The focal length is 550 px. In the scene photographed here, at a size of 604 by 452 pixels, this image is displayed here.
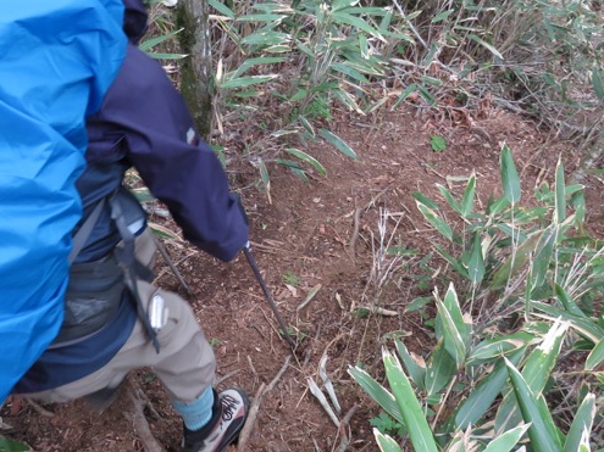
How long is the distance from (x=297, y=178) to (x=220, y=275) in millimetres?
718

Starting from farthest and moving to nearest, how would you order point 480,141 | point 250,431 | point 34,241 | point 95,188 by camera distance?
point 480,141 → point 250,431 → point 95,188 → point 34,241

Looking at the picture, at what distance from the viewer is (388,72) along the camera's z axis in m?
3.54

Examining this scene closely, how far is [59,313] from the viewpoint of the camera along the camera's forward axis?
1183 mm

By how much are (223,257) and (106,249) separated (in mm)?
390

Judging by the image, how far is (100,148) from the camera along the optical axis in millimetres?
1269

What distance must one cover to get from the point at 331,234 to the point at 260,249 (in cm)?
37

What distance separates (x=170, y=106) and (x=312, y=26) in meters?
1.85

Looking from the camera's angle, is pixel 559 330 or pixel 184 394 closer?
pixel 559 330

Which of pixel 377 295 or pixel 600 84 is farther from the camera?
pixel 600 84

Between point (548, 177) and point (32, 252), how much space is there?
3283 millimetres

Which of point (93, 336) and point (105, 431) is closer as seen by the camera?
point (93, 336)

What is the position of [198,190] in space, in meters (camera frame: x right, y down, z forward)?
(-0.29, -0.10, 1.51)

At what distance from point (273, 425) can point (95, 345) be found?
3.07 ft

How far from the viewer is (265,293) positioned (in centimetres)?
221

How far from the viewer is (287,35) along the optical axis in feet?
7.95

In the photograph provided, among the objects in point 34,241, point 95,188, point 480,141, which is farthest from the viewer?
point 480,141

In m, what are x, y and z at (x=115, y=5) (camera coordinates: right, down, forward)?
(-0.39, -0.46, 1.13)

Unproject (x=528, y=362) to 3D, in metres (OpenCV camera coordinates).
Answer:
(0.53, 0.32, 1.33)

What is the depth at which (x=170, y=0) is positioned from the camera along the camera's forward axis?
150cm

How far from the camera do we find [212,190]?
5.14 feet

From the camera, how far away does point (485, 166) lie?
3.42m

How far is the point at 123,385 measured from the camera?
204 cm
